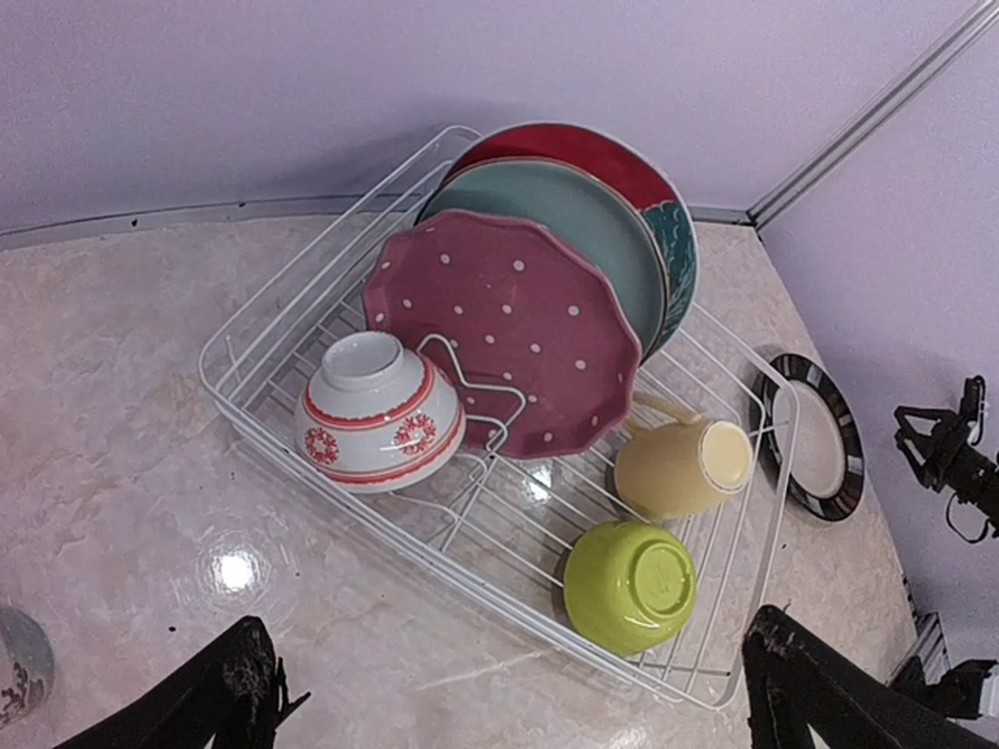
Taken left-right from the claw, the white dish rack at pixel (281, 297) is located 7.1 inches to the left.
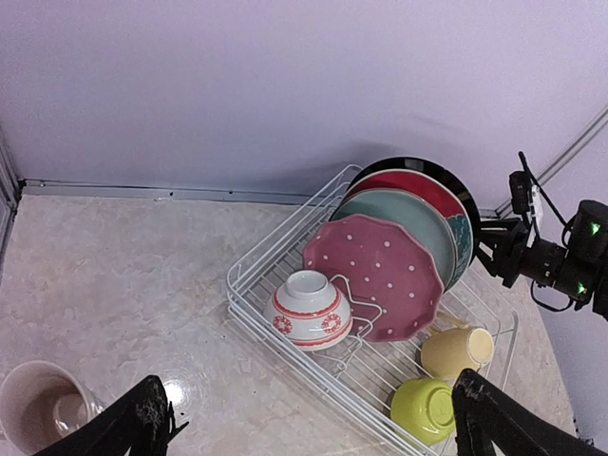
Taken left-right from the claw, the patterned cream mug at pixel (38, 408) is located 11.6 inches to the left.
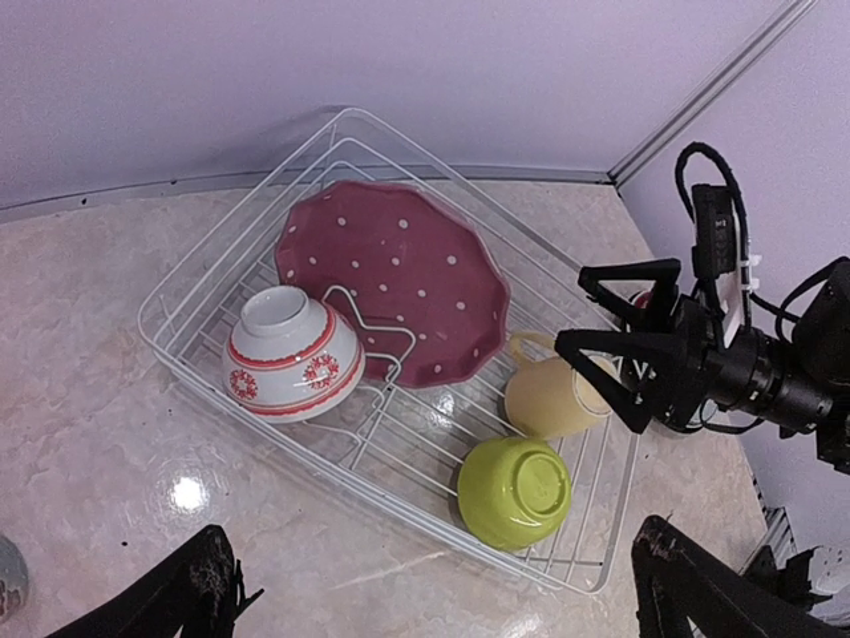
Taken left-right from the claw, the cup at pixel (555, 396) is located 4.5 inches to the right.
